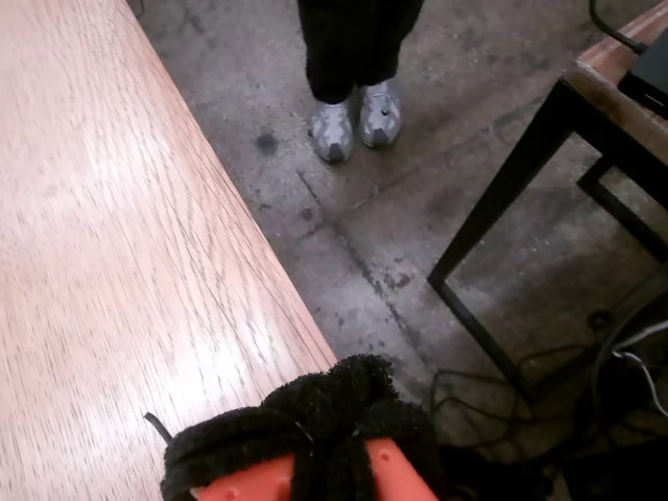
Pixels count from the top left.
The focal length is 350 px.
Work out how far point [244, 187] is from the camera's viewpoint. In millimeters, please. Estimated at 1064mm.
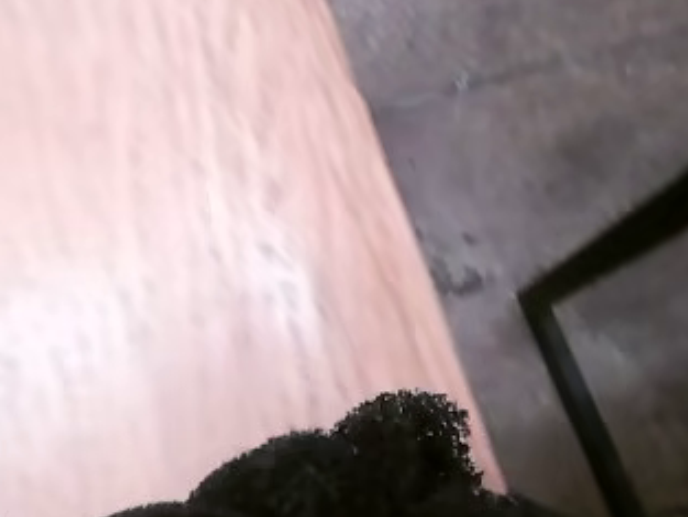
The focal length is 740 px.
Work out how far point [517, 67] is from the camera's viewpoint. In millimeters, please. Estimated at 978mm.
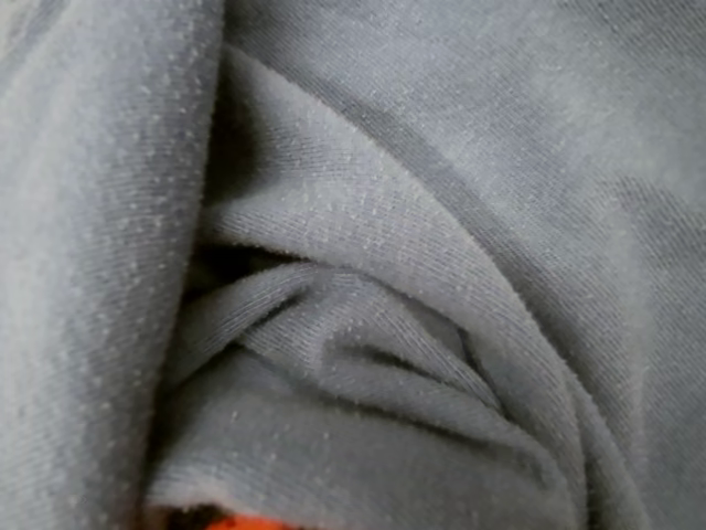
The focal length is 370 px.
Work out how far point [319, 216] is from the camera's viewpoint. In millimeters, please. Estimated at 79mm.
